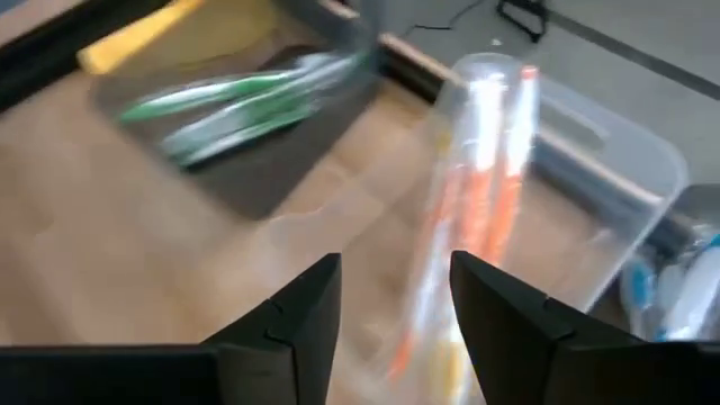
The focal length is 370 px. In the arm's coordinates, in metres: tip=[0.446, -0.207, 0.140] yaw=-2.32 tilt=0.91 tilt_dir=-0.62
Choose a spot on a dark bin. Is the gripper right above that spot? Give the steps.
Dark bin: at (281, 169)
Going straight down, the gripper lands at: (414, 320)
Gap right in the image: about -0.102 m
Gap up in the image: about 0.139 m
Image right, in the arm's axes = (cos(yaw), sin(yaw)) = (cos(-2.32), sin(-2.32)) = (-0.681, -0.732)
Image up, in the arm's axes = (-sin(yaw), cos(yaw)) = (0.732, -0.681)
Move = gap right * image right + gap up * image up = -0.102 * (-0.681, -0.732) + 0.139 * (0.732, -0.681) = (0.171, -0.020) m
Target = tip + move = (0.446, -0.207) + (0.171, -0.020) = (0.617, -0.227) m
Distance to move = sqrt(0.171^2 + (-0.020)^2) = 0.172 m
Lined up (within 0.02 m)? 0.172 >= 0.02, so no
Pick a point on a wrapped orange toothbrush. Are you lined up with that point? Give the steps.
Wrapped orange toothbrush: at (478, 214)
Going straight down, the gripper lands at: (414, 320)
Gap right in the image: about 0.036 m
Gap up in the image: about 0.048 m
Image right, in the arm's axes = (cos(yaw), sin(yaw)) = (cos(-2.32), sin(-2.32)) = (-0.681, -0.732)
Image up, in the arm's axes = (-sin(yaw), cos(yaw)) = (0.732, -0.681)
Move = gap right * image right + gap up * image up = 0.036 * (-0.681, -0.732) + 0.048 * (0.732, -0.681) = (0.011, -0.059) m
Target = tip + move = (0.446, -0.207) + (0.011, -0.059) = (0.457, -0.266) m
Distance to move = sqrt(0.011^2 + (-0.059)^2) = 0.060 m
Lined up (within 0.02 m)? 0.060 >= 0.02, so no
